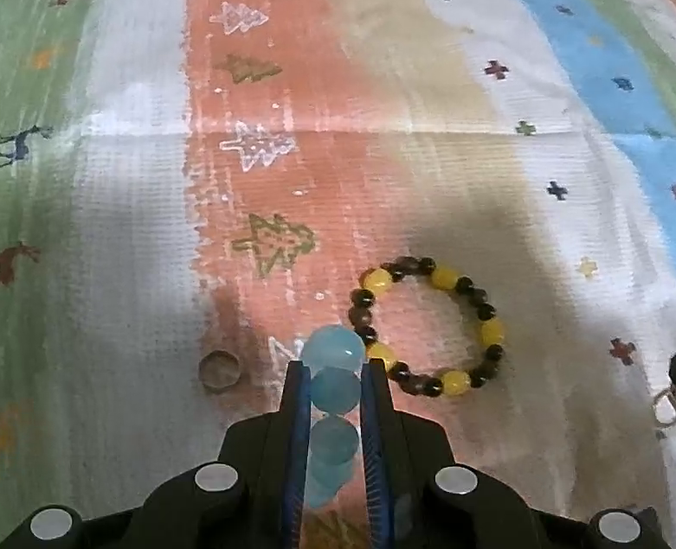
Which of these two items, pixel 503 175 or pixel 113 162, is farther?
pixel 503 175

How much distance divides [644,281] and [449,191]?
0.146m

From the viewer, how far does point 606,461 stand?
0.244m

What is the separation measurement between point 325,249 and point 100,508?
16.6cm

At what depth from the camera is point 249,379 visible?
234 millimetres

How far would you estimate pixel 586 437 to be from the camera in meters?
0.251

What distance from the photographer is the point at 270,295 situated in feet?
0.838

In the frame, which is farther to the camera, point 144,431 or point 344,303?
point 344,303

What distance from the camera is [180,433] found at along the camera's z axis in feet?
0.704

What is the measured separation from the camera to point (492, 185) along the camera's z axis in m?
0.322

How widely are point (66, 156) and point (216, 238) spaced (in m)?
0.104

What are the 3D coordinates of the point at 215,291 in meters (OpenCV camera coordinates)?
(-0.059, 0.008, 0.250)

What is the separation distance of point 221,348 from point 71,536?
175 millimetres

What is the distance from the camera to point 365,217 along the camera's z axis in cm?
28.9

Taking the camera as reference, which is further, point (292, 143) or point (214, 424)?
point (292, 143)

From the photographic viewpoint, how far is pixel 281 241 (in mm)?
271

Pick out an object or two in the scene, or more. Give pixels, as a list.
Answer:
- small ring (222, 369)
- light blue bead bracelet (331, 425)

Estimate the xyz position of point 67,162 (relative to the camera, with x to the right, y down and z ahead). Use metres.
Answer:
(-0.151, -0.061, 0.266)
